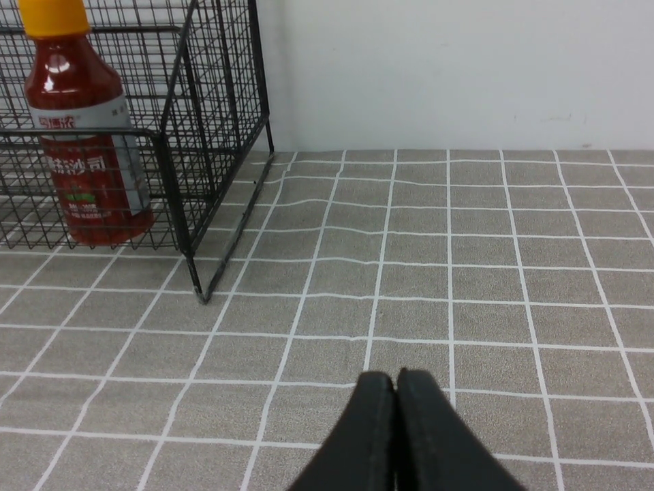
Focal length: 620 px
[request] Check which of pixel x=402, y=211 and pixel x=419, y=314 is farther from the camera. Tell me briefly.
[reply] Pixel x=402, y=211, by depth.
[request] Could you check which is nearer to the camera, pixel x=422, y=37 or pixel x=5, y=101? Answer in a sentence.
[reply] Pixel x=422, y=37 is closer to the camera.
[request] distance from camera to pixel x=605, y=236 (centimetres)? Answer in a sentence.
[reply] It's 46cm away.
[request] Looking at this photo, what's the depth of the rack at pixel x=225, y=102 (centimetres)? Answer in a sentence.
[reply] Its depth is about 51cm.
